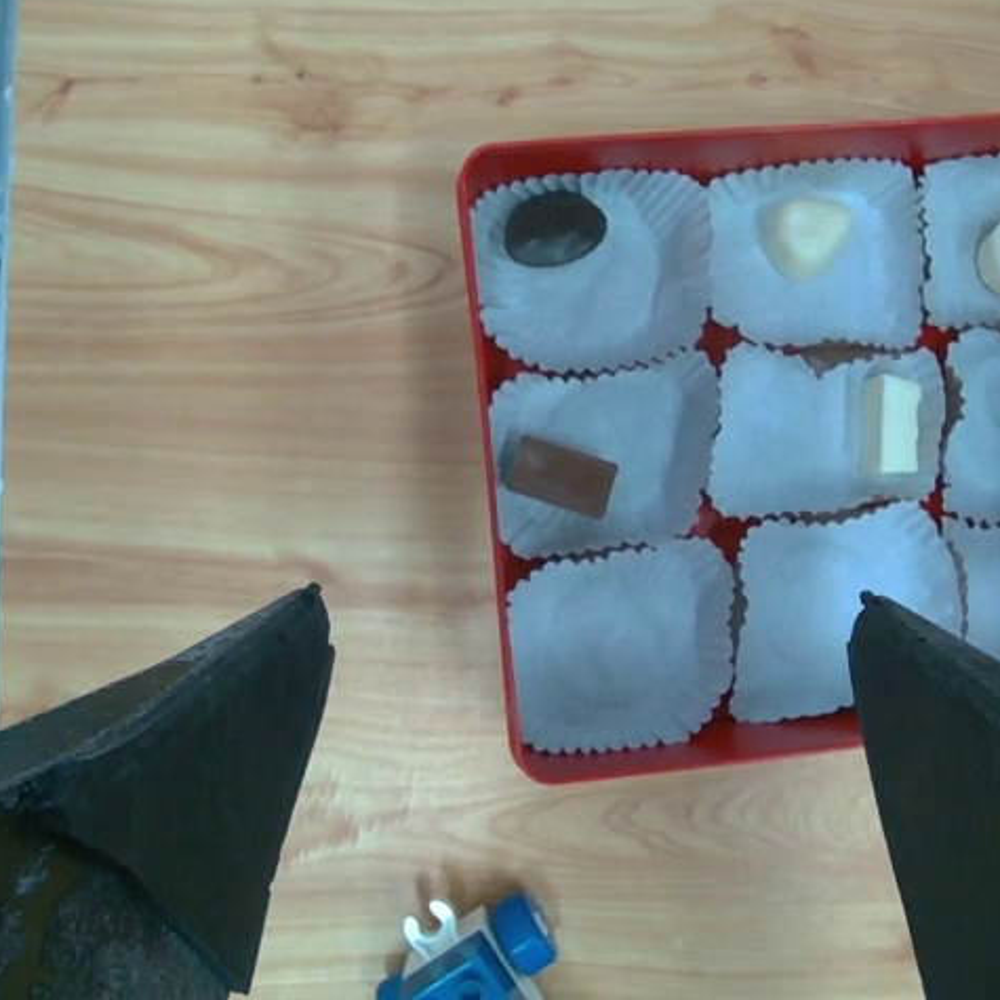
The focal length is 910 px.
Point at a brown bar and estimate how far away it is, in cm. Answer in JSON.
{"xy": [558, 474], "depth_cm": 32.3}
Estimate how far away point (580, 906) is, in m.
0.34
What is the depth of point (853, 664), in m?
0.15
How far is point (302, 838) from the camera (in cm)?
33.0
